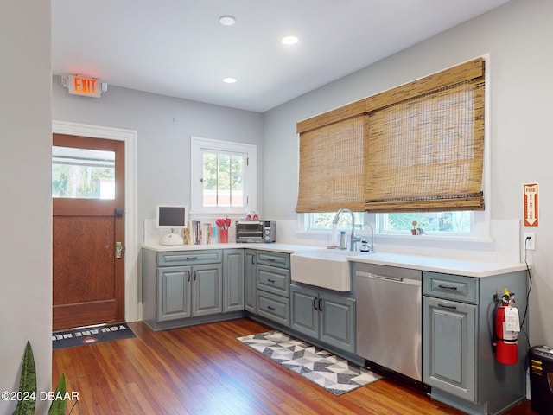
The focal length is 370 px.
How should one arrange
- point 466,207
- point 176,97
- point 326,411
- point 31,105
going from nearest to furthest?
point 31,105
point 326,411
point 466,207
point 176,97

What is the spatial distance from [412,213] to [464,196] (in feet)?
1.82

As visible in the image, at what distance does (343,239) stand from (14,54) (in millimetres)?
2962

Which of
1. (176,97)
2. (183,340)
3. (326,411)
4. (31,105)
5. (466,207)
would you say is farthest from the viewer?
(176,97)

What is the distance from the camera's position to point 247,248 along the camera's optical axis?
4328 mm

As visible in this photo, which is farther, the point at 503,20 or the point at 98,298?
the point at 98,298

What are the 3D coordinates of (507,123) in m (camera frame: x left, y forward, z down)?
(-1.59, 2.57, -0.58)

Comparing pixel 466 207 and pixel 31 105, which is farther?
pixel 466 207

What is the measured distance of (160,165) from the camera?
14.5ft

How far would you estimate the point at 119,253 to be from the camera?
417cm

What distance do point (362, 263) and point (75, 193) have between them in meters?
3.08

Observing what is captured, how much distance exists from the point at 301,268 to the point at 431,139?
1.55 meters

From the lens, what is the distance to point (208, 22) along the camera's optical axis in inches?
111

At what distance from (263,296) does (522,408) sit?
2.39 meters

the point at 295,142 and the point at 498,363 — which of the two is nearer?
the point at 498,363

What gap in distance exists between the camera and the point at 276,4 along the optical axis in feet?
8.52

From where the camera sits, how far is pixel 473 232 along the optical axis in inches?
108

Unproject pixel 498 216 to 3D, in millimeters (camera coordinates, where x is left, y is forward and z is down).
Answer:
(-1555, 2600, 63)

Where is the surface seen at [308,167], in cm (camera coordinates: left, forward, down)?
(-38, 434, -47)

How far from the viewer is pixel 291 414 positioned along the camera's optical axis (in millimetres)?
2246

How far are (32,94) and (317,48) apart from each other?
2.46 metres

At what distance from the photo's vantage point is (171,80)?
3990 mm

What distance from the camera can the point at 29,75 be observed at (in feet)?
4.55
